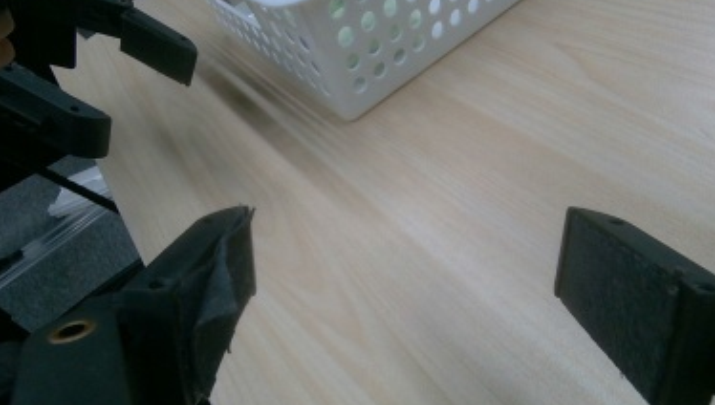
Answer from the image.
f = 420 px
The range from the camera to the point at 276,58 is 277 millimetres.
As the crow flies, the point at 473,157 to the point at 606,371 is 109 millimetres.
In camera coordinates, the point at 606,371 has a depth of 137 millimetres.
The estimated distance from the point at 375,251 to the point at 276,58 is 160 millimetres.
